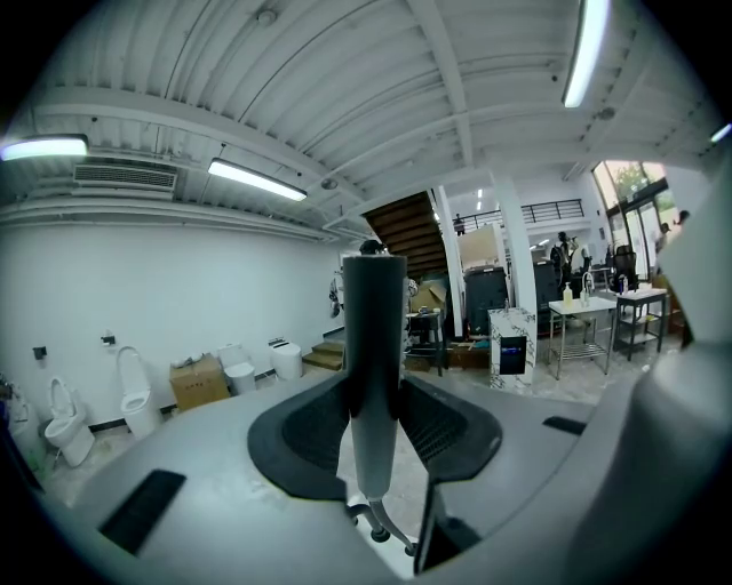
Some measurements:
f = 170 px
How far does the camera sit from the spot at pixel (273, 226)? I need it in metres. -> Estimated at 2.57 metres.
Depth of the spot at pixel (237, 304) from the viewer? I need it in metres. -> Roughly 2.27 metres from the viewpoint.
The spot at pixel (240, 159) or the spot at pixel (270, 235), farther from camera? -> The more distant is the spot at pixel (270, 235).
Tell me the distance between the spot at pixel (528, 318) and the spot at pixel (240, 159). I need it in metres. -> Looks like 3.50 metres.
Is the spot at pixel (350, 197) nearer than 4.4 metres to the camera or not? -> yes
